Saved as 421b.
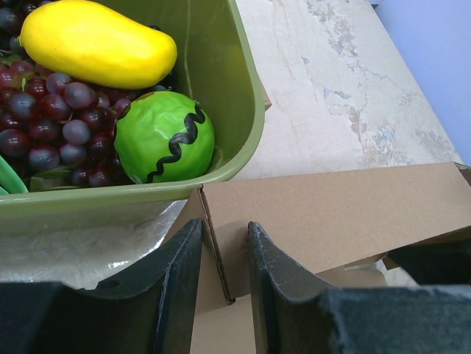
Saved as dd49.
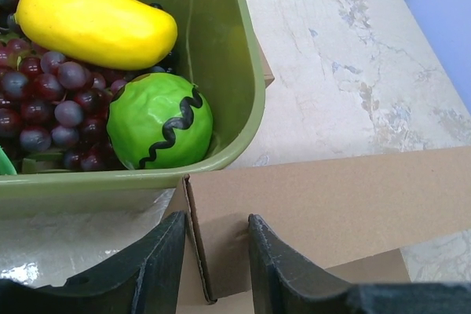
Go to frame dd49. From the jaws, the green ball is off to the left as seen in the photo.
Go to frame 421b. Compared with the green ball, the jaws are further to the right in the image.
